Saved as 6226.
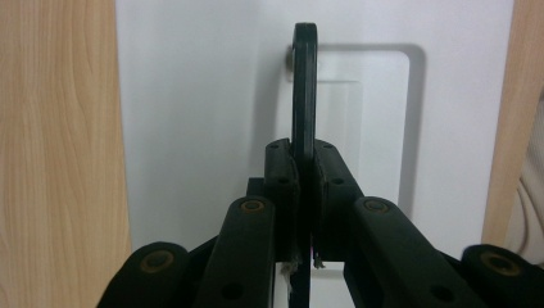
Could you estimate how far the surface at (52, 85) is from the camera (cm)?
about 31.1 centimetres
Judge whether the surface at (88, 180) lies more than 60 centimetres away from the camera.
no
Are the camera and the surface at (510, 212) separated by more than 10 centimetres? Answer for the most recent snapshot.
yes
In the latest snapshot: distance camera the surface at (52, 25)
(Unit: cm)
about 30.2 centimetres
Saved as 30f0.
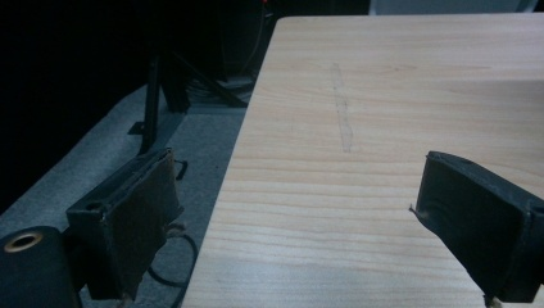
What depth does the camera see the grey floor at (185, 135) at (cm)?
about 133.3 centimetres
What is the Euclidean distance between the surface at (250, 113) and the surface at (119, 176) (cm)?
about 17.1 centimetres
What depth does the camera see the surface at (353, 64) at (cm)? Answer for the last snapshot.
about 30.4 centimetres
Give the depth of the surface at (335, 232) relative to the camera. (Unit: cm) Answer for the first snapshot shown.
about 7.7 centimetres
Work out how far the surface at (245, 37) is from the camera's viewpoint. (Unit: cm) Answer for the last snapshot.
about 137.5 centimetres
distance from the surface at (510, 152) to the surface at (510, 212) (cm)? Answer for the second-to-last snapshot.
about 6.3 centimetres
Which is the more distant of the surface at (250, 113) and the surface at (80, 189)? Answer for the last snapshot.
the surface at (80, 189)
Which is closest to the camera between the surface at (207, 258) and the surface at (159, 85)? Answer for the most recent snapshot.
the surface at (207, 258)
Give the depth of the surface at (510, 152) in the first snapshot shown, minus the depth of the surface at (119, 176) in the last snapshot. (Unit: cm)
20.0 centimetres
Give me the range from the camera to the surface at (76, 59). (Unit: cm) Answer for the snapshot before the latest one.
about 30.5 centimetres
